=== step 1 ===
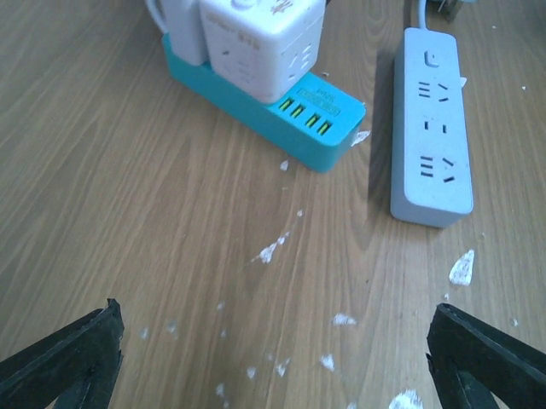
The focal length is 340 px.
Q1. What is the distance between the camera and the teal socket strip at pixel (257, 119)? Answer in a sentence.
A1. From the lens, the teal socket strip at pixel (257, 119) is about 23.9 centimeters away.

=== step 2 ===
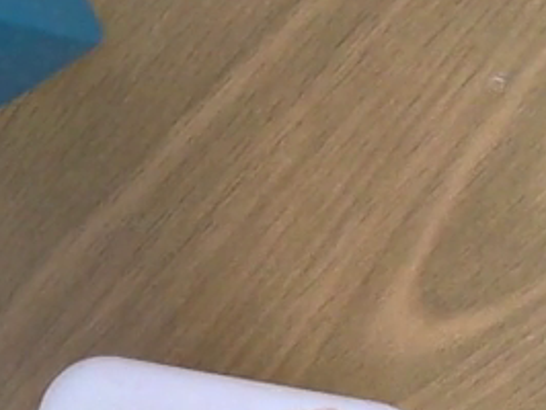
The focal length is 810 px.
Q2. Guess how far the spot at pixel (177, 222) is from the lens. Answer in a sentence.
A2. From the viewpoint of this photo, the spot at pixel (177, 222) is 15.2 centimeters away.

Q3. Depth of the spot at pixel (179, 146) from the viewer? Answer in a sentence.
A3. Seen from the camera, the spot at pixel (179, 146) lies at a depth of 15.0 centimeters.

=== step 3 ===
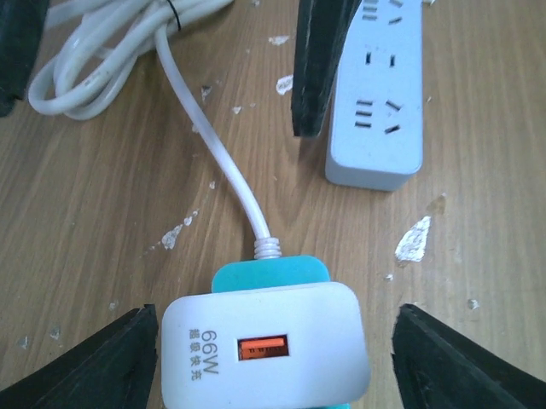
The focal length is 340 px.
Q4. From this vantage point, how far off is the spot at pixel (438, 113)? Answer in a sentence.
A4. The spot at pixel (438, 113) appears at a camera distance of 19.7 centimeters.

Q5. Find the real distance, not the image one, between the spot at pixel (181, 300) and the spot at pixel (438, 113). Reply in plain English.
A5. Straight-line distance, the spot at pixel (181, 300) to the spot at pixel (438, 113): 18.3 centimeters.

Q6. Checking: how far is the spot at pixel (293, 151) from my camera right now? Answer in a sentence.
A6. The spot at pixel (293, 151) appears at a camera distance of 18.9 centimeters.

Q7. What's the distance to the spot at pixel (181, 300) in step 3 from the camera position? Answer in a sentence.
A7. The distance between the lens and the spot at pixel (181, 300) in step 3 is 8.5 centimeters.

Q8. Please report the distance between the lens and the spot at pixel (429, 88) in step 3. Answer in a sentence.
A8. The distance between the lens and the spot at pixel (429, 88) in step 3 is 20.3 centimeters.

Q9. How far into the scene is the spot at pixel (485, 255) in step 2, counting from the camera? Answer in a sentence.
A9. Measured from the camera, the spot at pixel (485, 255) in step 2 is 14.5 centimeters away.

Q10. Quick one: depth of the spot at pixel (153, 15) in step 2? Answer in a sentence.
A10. From the lens, the spot at pixel (153, 15) in step 2 is about 14.8 centimeters away.

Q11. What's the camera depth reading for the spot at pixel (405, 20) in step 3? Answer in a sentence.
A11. The camera is separated from the spot at pixel (405, 20) in step 3 by 18.5 centimeters.

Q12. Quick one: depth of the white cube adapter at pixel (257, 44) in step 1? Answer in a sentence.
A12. From the look of it, the white cube adapter at pixel (257, 44) in step 1 is 18.4 centimeters from the camera.

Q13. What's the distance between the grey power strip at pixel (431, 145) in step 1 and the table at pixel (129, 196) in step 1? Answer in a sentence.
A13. The grey power strip at pixel (431, 145) in step 1 and the table at pixel (129, 196) in step 1 sit about 20.4 centimeters from each other.

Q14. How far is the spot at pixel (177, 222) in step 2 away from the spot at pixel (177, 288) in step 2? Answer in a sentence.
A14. Measured in 3D, the distance from the spot at pixel (177, 222) in step 2 to the spot at pixel (177, 288) in step 2 is 1.3 centimeters.

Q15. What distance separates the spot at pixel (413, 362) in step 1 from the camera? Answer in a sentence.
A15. Relative to the camera, the spot at pixel (413, 362) in step 1 sits at a depth of 18.5 centimeters.

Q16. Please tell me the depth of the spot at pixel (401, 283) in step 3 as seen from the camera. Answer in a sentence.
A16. Relative to the camera, the spot at pixel (401, 283) in step 3 sits at a depth of 16.5 centimeters.

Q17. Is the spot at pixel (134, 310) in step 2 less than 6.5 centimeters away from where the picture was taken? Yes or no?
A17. no

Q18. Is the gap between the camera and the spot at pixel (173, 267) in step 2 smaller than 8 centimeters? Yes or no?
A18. no

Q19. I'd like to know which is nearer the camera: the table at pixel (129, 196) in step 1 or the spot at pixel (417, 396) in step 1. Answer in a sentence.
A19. In the comparison between the table at pixel (129, 196) in step 1 and the spot at pixel (417, 396) in step 1, the closer to the camera is the spot at pixel (417, 396) in step 1.

